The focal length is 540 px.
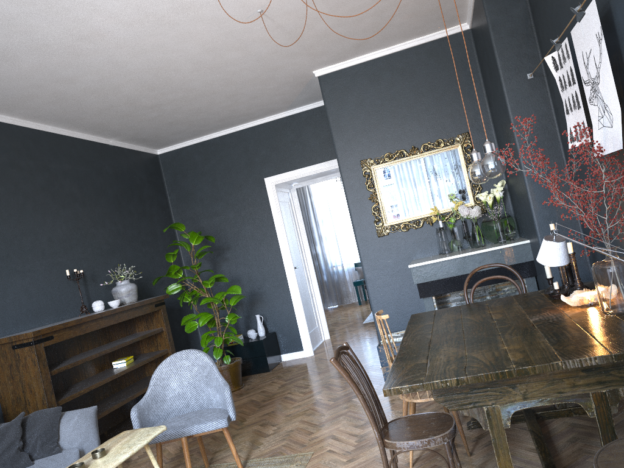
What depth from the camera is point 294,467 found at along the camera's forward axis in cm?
335

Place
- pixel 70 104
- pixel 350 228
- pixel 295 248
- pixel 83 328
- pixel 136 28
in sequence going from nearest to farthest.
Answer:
pixel 136 28 → pixel 83 328 → pixel 70 104 → pixel 295 248 → pixel 350 228

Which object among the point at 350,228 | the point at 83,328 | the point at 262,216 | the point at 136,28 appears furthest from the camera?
the point at 350,228

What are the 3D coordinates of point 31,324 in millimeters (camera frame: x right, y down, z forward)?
(-2304, 672, 4436)

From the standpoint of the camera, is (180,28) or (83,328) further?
(83,328)

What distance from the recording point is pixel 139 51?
398 cm

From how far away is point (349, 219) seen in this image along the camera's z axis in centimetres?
1108

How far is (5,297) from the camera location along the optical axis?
4.24 metres

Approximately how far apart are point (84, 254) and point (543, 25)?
439 cm

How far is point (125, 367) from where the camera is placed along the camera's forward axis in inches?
195

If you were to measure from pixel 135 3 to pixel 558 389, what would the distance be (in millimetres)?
3115

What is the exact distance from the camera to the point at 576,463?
8.58 ft

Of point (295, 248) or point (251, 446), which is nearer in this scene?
point (251, 446)

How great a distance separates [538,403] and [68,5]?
322 cm

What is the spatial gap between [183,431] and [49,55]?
268 centimetres

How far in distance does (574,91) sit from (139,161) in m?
5.14

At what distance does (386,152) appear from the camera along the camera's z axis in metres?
5.23

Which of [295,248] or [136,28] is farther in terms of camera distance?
[295,248]

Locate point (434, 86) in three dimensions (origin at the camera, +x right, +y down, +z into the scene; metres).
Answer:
(1.15, -1.47, 5.09)

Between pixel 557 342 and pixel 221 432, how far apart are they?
308 cm

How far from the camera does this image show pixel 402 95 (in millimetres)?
5173

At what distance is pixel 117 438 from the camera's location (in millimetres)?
2882

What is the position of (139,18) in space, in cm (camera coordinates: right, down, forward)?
(-112, -145, 349)
